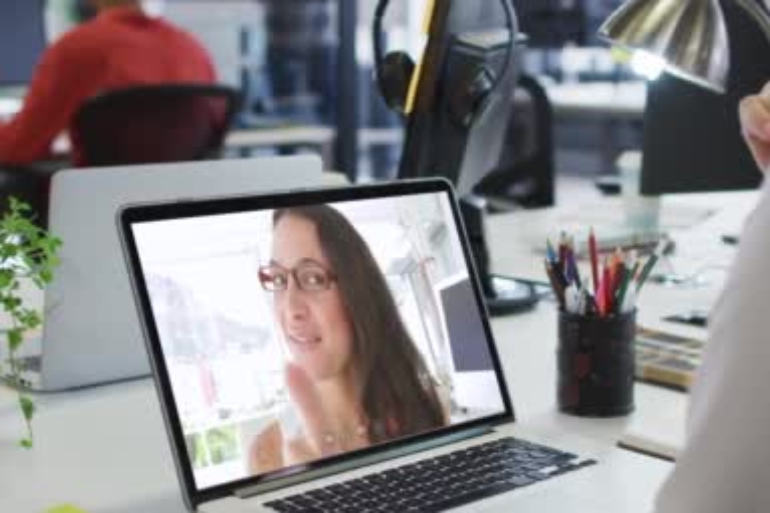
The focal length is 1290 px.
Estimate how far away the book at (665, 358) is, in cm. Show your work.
Opposite edges: (635, 341), (701, 356)
Real size across the view ≈ 7.9 cm
Size in the image = √((701 - 635)² + (356 - 341)²) = 68 px
Depth = focal length · real size / size in the image = 1290 · 7.9 / 68 = 149.9 cm
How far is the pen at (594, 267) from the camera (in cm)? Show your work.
Opposite edges: (591, 230), (596, 296)
Real size across the view ≈ 7.0 cm
Size in the image = √((596 - 591)² + (296 - 230)²) = 66 px
Depth = focal length · real size / size in the image = 1290 · 7.0 / 66 = 136.8 cm
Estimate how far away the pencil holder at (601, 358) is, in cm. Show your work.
Opposite edges: (594, 314), (594, 418)
Real size across the view ≈ 10.8 cm
Size in the image = 418 - 314 = 104 px
Depth = focal length · real size / size in the image = 1290 · 10.8 / 104 = 134.0 cm
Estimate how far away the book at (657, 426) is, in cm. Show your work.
Opposite edges: (617, 439), (684, 439)
Real size across the view ≈ 6.5 cm
Size in the image = 684 - 617 = 67 px
Depth = focal length · real size / size in the image = 1290 · 6.5 / 67 = 125.1 cm
